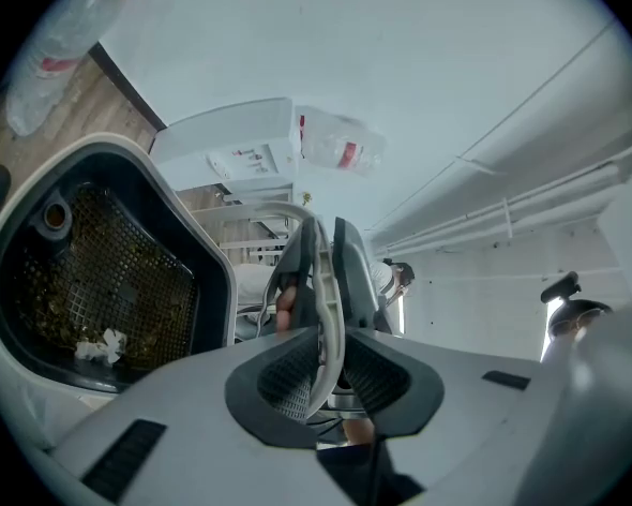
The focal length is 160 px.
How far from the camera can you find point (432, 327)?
9.302 feet

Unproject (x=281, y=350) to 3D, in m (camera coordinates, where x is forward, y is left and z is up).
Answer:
(0.078, 0.019, -0.051)

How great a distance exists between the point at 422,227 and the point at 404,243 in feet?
1.84

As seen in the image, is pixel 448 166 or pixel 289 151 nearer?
pixel 289 151

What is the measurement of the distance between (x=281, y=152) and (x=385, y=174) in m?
1.02

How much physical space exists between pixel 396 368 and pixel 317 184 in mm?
1599

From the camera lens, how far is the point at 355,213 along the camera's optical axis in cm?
231.9

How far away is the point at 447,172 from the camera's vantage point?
1099 millimetres

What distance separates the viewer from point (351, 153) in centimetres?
69.8

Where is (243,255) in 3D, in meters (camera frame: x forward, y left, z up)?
(1.977, 0.917, -0.034)

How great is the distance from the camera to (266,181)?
130.6 cm

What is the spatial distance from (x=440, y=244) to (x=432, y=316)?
1.97m

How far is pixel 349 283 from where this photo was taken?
10.9 centimetres

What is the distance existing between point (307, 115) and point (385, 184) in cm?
107.9

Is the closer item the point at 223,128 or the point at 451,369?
the point at 451,369

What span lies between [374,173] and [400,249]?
266.9cm

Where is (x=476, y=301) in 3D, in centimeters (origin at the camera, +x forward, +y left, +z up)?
(185.5, -256.9, -80.6)

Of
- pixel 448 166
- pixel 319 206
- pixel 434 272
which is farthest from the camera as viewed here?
pixel 434 272

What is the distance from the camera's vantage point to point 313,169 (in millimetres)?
1250

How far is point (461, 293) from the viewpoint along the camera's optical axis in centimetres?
217.5

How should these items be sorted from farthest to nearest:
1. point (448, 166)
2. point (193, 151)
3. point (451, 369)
point (448, 166)
point (193, 151)
point (451, 369)

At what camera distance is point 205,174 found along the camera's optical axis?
707 millimetres

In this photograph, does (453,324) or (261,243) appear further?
(453,324)
